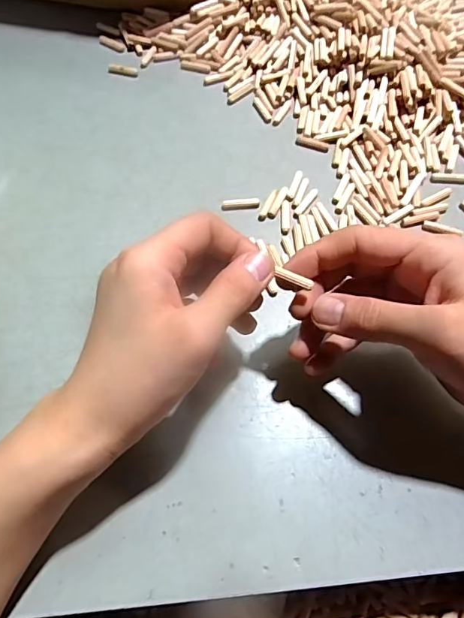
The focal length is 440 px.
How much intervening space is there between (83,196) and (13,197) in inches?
2.17

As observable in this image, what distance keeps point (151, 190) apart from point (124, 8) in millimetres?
232

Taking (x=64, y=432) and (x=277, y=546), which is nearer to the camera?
(x=64, y=432)

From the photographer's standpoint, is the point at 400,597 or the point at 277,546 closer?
the point at 277,546

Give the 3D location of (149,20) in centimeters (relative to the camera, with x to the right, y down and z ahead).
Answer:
(-8.2, -28.5, 44.3)

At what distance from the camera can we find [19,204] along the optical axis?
351mm

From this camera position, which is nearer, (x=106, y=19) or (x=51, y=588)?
(x=51, y=588)

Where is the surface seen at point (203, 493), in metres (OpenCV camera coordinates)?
(-0.017, 0.109, 0.255)

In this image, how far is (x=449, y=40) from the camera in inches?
15.43

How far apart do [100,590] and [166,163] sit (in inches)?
12.22

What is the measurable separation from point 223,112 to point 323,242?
0.223 metres

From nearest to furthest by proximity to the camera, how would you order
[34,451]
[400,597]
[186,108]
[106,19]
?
[34,451]
[400,597]
[186,108]
[106,19]

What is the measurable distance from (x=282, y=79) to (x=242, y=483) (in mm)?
350

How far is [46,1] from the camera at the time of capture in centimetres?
47.0

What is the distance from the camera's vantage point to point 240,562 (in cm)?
24.0

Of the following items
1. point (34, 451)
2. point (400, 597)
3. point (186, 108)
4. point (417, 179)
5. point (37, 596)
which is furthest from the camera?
point (186, 108)

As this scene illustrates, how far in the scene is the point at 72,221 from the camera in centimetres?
34.4

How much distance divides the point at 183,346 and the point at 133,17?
411 millimetres

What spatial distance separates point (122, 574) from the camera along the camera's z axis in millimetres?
236

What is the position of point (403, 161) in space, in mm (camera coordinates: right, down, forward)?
(140, -120, 363)

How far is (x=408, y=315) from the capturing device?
0.205 meters

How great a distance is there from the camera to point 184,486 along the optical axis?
257 millimetres

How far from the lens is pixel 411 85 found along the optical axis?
14.65 inches
